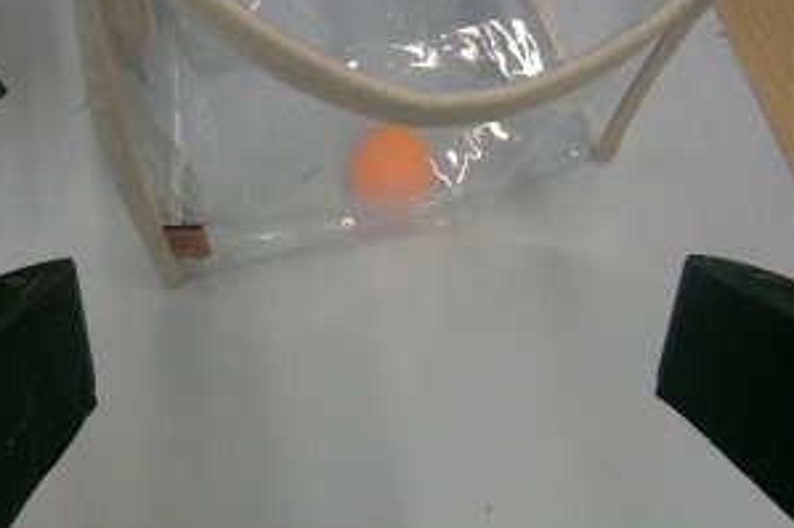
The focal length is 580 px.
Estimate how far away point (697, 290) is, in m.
0.081
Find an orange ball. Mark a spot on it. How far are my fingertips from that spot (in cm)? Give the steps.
Where the fingertips would meet: pixel (379, 322), depth ≈ 11.2 cm
Orange ball: pixel (391, 165), depth ≈ 31.5 cm
Ahead = object depth − fingertip depth = 31.5 − 11.2 = 20.3 cm
Right of the fingertips ≈ 2.3 cm
Down from the fingertips ≈ -7.3 cm
Straight-line distance = √(ahead² + right² + down²) = √(20.3² + 2.3² + (-7.3)²) = 21.7 cm
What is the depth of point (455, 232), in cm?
30.5
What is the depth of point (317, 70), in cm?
10.0
